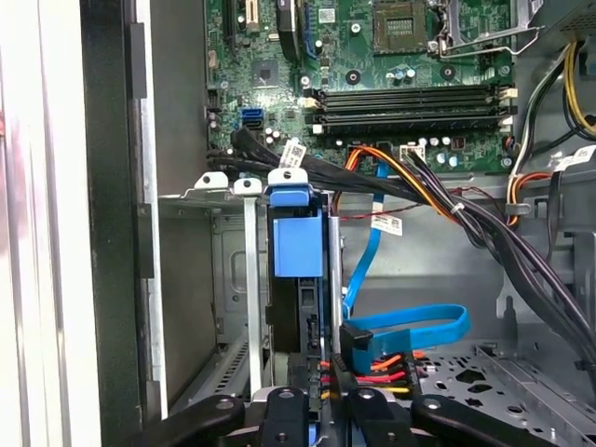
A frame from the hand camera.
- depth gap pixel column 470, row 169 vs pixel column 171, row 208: 2.7 inches
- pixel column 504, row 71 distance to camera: 11.4 inches
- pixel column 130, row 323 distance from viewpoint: 6.0 inches
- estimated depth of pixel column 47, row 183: 13.4 inches
